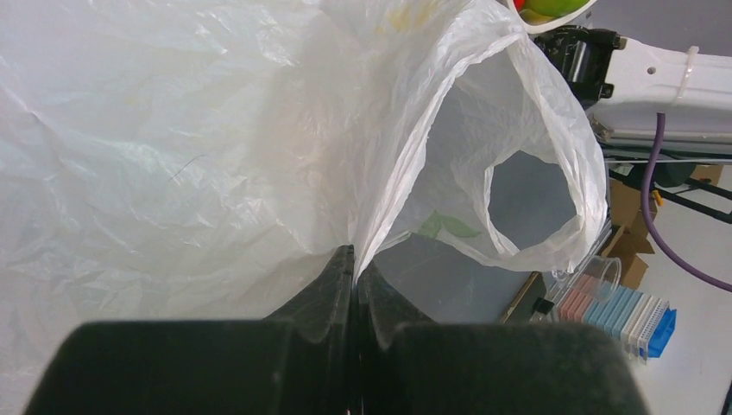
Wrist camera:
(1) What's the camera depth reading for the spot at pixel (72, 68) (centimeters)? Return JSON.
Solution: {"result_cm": 23.6}
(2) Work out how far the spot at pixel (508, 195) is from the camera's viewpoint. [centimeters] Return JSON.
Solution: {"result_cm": 58.5}
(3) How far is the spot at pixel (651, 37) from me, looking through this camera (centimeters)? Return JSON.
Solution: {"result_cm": 56.6}
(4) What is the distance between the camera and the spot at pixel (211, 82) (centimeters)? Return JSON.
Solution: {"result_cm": 28.2}
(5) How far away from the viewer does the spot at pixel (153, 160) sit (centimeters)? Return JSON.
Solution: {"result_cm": 26.8}
